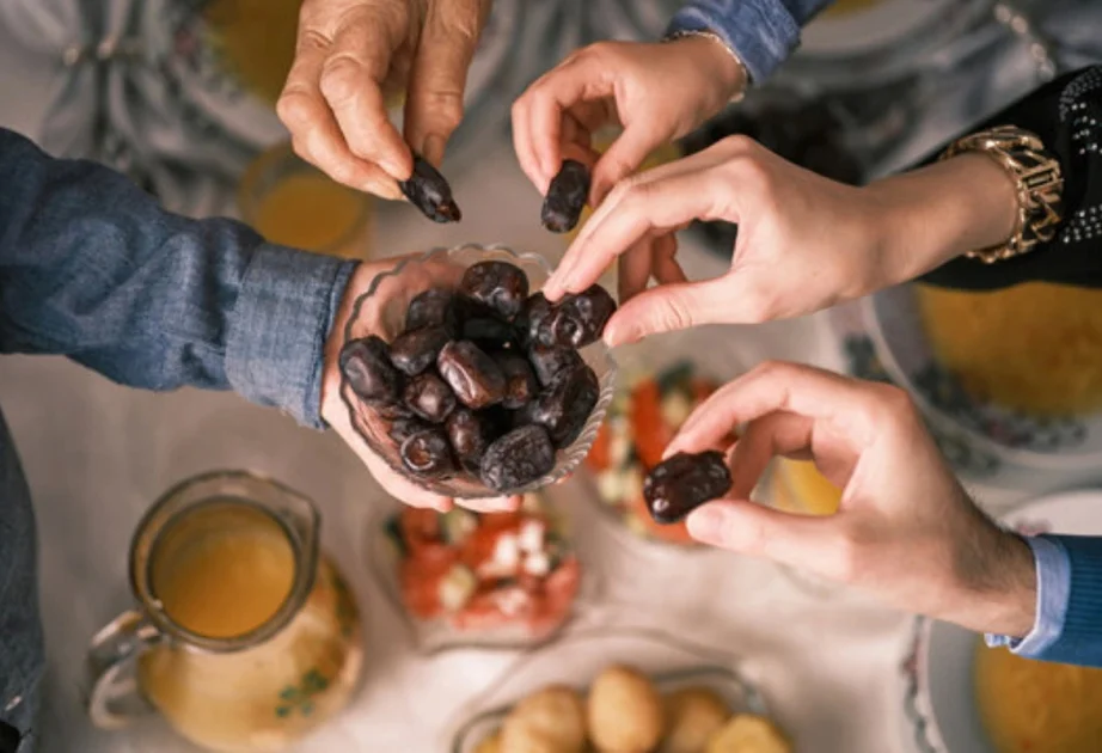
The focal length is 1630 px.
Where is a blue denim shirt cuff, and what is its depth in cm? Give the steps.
Pixel: (283, 328)
Opposite edges: (274, 406), (295, 251)
Apparent size = √((295 − 274)² + (406 − 251)²) = 156 px
Physical size ≈ 7.3 cm
Depth = focal length × physical size ÷ apparent size = 1630 × 7.3 ÷ 156 = 76.3 cm
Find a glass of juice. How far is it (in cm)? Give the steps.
Pixel: (304, 206)
Opposite edges: (243, 175), (371, 240)
Apparent size = √((371 − 243)² + (240 − 175)²) = 144 px
Physical size ≈ 8.3 cm
Depth = focal length × physical size ÷ apparent size = 1630 × 8.3 ÷ 144 = 94.0 cm
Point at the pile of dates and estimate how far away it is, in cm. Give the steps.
Pixel: (483, 377)
Opposite edges: (373, 410), (614, 310)
Apparent size = √((614 − 373)² + (410 − 310)²) = 261 px
Physical size ≈ 11.4 cm
Depth = focal length × physical size ÷ apparent size = 1630 × 11.4 ÷ 261 = 71.2 cm
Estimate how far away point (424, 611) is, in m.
0.879
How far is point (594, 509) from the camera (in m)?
0.907
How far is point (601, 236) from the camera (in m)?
0.699
